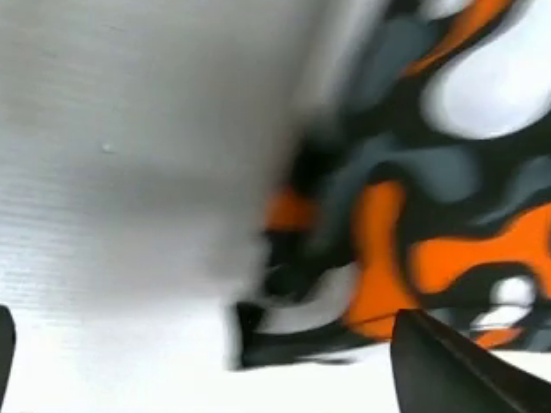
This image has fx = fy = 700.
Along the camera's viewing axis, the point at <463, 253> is 20.0cm out.
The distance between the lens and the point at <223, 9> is 12.8cm.
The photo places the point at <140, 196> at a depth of 16.1cm.
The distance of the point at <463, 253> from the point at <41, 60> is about 12.7cm.
